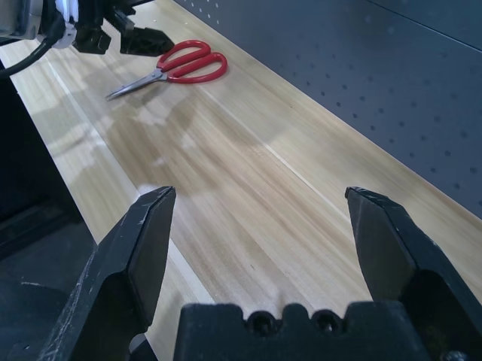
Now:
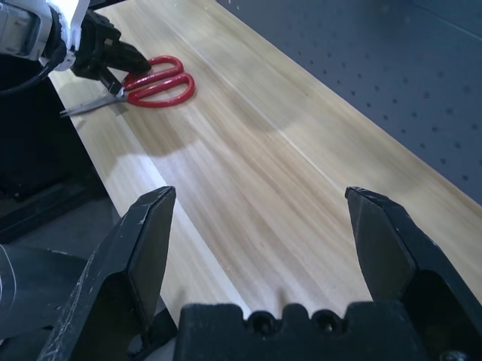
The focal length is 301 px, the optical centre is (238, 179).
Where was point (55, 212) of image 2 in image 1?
[30, 237]
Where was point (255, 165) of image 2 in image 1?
[241, 181]
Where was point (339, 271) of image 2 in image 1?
[336, 291]
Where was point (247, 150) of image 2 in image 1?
[232, 165]
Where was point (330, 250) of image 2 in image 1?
[325, 268]
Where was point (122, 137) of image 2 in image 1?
[98, 155]
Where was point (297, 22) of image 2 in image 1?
[279, 34]
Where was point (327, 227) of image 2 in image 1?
[320, 244]
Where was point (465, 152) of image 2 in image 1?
[456, 160]
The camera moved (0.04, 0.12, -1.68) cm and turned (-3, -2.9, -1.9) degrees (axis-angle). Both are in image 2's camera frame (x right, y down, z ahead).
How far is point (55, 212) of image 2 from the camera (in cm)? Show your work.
Same point in image 1: (30, 237)
Lens distortion: small
Corrected for the turn = (30, 237) rotated by (3, 2.9, 1.9) degrees = (52, 213)
Shift in x = 52 − 55 = -3 px, too small to triangulate
Estimated depth ≈ 89.5 cm
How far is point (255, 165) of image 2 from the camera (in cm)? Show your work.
Same point in image 1: (241, 181)
Lens distortion: small
Corrected for the turn = (241, 181) rotated by (3, 2.9, 1.9) degrees = (256, 166)
Shift in x = 256 − 255 = 1 px, too small to triangulate
Estimated depth ≈ 30.7 cm
